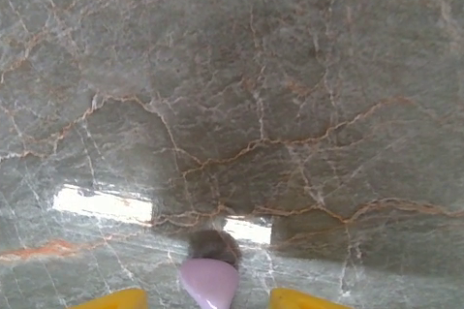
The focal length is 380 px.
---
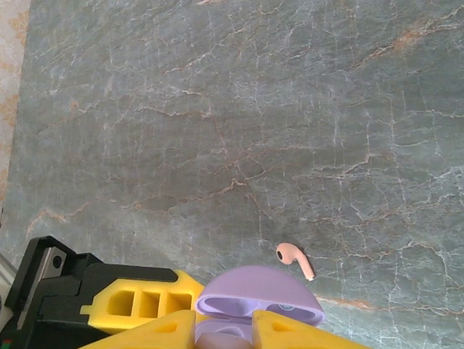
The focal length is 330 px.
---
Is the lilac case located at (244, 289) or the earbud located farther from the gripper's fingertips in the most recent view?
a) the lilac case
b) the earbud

b

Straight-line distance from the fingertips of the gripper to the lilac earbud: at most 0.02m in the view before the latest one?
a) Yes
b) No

a

